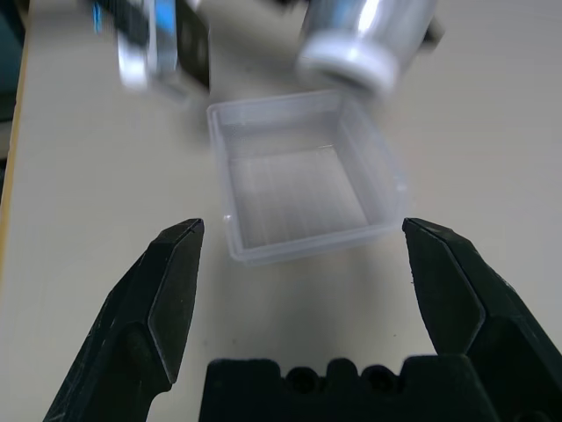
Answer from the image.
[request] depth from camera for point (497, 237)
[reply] 0.209m
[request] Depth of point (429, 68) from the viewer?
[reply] 0.328m
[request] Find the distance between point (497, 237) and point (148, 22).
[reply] 0.227m
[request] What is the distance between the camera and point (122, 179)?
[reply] 0.235m
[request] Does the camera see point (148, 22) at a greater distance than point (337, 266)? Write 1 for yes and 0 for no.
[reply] 0
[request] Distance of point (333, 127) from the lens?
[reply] 0.261m
